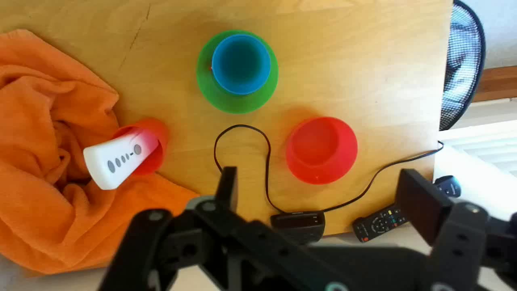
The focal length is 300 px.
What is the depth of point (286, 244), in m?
0.09
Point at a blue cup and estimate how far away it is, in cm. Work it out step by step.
Pixel: (241, 60)
Opposite edges: (241, 34), (241, 95)
Apparent span = 95 - 34 = 61 px
Actual span ≈ 7.6 cm
Distance = focal length * actual span / apparent span = 300 * 7.6 / 61 = 37.4 cm
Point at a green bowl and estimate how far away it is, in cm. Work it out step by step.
Pixel: (237, 104)
Opposite edges: (196, 72), (278, 72)
Apparent span = 278 - 196 = 82 px
Actual span ≈ 12.2 cm
Distance = focal length * actual span / apparent span = 300 * 12.2 / 82 = 44.6 cm
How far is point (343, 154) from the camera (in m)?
0.53
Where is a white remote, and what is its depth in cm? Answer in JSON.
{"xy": [114, 157], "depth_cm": 38.2}
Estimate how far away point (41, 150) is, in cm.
39.8
